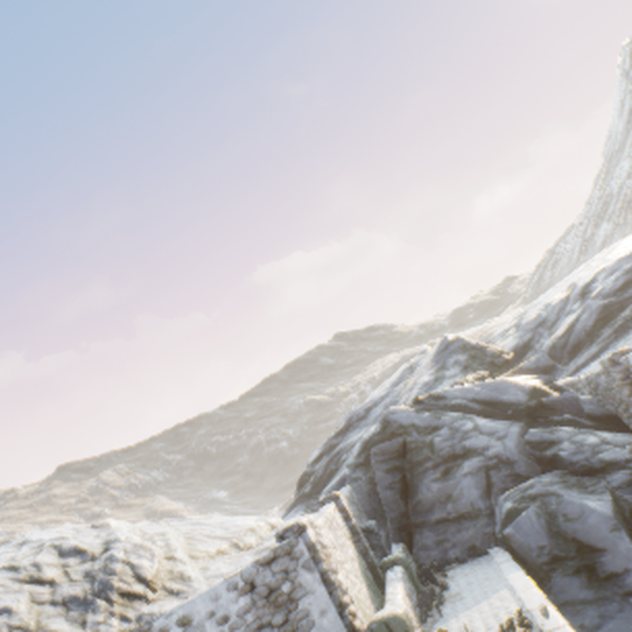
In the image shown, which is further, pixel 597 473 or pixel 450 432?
pixel 450 432

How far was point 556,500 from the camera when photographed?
19.4 m

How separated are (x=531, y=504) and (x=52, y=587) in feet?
44.1

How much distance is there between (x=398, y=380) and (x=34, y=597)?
19103 mm

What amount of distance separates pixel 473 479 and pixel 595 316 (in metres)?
11.9

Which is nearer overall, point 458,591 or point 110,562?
point 458,591

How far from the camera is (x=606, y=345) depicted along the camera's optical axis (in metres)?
28.4

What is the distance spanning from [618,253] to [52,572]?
28021 mm

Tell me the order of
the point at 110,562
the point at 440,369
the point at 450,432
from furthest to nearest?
1. the point at 440,369
2. the point at 450,432
3. the point at 110,562

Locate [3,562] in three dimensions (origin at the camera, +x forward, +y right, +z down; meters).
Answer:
(21.24, -10.56, 8.25)

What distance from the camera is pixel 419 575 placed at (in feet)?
69.2

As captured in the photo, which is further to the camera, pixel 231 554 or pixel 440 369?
pixel 440 369

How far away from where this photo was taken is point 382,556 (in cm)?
2111

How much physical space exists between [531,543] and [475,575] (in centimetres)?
162

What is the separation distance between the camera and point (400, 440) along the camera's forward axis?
76.8ft

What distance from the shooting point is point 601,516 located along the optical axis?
1875 cm

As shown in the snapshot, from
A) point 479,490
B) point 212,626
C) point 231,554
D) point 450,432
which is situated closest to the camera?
point 212,626

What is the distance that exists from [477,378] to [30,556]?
1886cm

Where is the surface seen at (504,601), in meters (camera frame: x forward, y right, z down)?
(15.42, 3.62, 5.84)

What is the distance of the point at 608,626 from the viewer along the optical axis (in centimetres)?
1778

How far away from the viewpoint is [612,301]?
1182 inches

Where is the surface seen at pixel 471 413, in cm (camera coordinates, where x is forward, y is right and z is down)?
(2330, 465, 303)

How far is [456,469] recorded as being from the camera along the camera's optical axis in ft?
71.0
